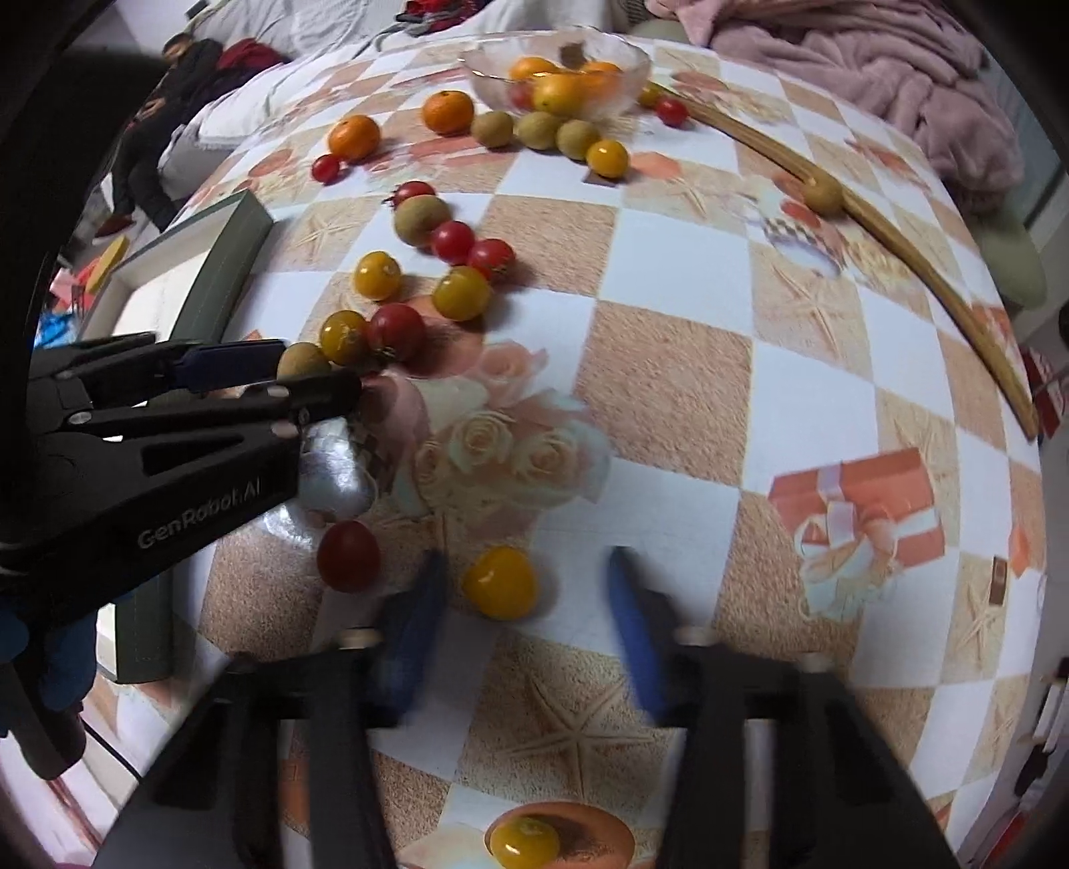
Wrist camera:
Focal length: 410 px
Prompt: The arm must reach the yellow tomato near x=500, y=582, starting from the longan; which direction across the image is that, left or right?
Response: left

Prompt: Which piece, right or left, would the longan land in if the picture were sliced top to bottom at a point between the red tomato near x=349, y=557 and the longan?
Response: right

Prompt: A person stands in front of the camera, facing it. Which of their hands, right or left, is farther from the red tomato near x=349, y=557?
Response: left

